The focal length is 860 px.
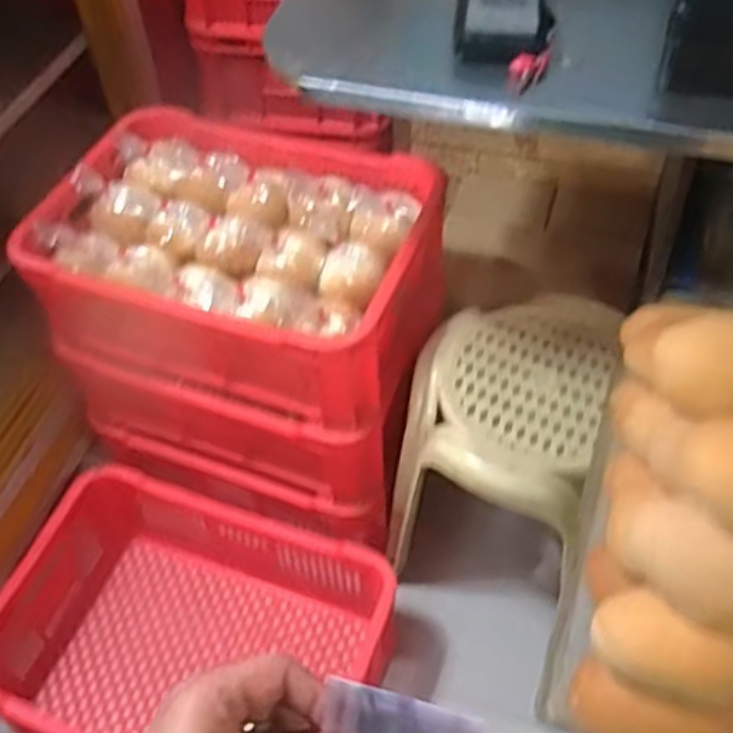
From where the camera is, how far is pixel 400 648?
4.193 ft

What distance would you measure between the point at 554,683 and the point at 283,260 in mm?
621

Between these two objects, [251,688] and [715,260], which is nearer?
[251,688]

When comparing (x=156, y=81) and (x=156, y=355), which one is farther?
(x=156, y=81)

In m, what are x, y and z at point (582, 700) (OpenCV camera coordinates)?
(0.170, 0.264, 0.693)

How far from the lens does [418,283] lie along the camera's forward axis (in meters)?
1.181

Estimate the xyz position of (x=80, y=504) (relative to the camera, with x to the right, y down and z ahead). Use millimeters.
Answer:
(-420, 202, 1253)

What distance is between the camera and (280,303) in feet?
3.392

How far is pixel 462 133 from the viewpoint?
1.451 m

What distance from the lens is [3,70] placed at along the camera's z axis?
1202 mm

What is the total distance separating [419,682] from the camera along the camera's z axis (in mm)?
1266

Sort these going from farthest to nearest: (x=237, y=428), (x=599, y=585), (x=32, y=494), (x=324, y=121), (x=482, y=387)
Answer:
(x=324, y=121)
(x=32, y=494)
(x=237, y=428)
(x=482, y=387)
(x=599, y=585)

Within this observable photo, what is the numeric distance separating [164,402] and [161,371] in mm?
63

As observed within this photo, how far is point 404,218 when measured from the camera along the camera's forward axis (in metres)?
1.130

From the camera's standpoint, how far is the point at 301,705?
388 millimetres

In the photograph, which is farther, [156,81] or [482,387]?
[156,81]

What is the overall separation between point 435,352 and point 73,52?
29.61 inches

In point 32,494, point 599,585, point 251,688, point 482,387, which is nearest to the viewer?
point 251,688

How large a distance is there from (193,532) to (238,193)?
1.701ft

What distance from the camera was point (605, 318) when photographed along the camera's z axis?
3.706 feet

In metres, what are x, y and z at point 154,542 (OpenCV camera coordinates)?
(-0.332, 0.276, 1.343)

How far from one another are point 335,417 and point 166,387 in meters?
0.262

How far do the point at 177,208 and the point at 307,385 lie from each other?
31.0 cm
